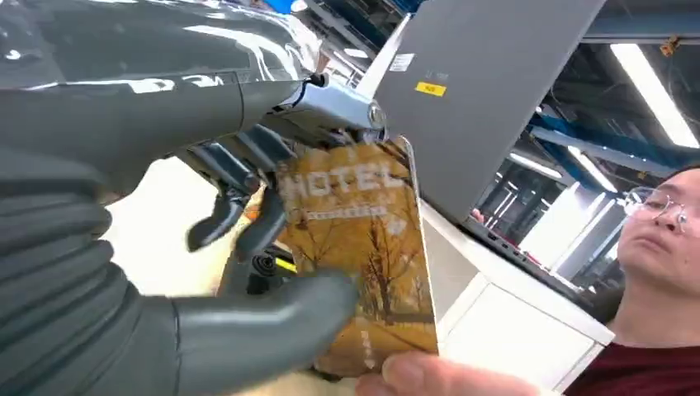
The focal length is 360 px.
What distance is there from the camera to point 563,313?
29.4cm

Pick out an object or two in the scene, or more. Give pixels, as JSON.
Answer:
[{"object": "card", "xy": [364, 248]}]

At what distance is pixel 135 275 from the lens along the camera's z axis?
382 millimetres

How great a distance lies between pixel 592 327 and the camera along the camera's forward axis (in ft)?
1.018

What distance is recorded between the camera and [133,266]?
39.0cm

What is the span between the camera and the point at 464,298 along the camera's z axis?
25.8 centimetres
